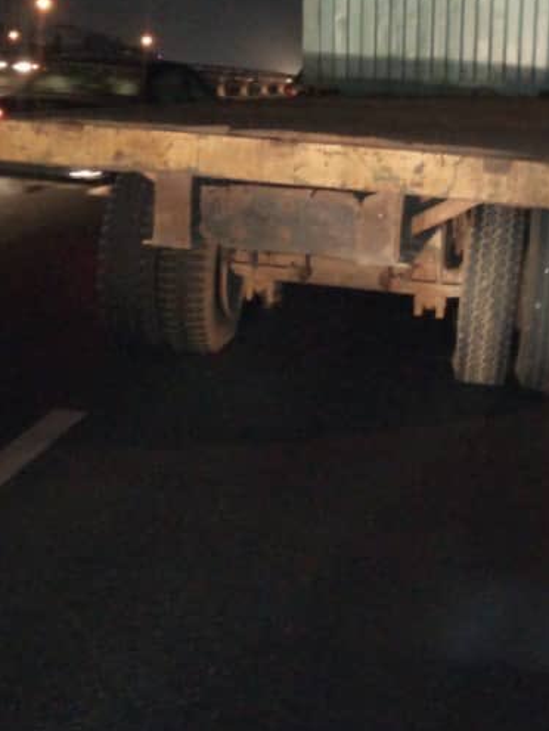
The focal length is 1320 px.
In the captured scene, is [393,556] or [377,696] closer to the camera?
[377,696]

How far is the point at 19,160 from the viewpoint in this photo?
670cm

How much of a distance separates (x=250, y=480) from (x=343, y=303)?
4.34 meters

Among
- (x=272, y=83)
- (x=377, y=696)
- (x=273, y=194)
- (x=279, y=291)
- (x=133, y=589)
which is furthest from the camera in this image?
(x=272, y=83)

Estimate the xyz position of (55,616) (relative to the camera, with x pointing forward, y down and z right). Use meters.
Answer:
(4.12, 0.76, -0.67)

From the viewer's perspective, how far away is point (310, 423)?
635 cm

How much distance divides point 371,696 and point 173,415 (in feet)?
9.55

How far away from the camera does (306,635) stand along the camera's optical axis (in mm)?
4030

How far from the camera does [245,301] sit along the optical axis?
29.7 ft

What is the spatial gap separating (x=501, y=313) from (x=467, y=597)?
2.60 meters

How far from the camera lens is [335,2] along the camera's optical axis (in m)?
11.1

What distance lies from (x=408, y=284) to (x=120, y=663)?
3.55m

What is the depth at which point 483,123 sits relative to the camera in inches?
286

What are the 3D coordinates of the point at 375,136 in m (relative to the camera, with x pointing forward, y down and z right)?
(5.94, -1.04, 0.46)

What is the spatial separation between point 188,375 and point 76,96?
695 centimetres

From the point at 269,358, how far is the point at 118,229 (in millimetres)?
1175

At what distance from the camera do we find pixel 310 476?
5.55 meters

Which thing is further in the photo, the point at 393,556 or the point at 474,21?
the point at 474,21

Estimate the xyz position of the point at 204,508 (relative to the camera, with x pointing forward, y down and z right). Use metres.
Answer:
(5.12, 0.55, -0.27)

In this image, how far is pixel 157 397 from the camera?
669 centimetres

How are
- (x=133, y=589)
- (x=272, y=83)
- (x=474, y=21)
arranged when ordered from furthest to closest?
(x=272, y=83) → (x=474, y=21) → (x=133, y=589)

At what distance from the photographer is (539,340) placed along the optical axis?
670cm
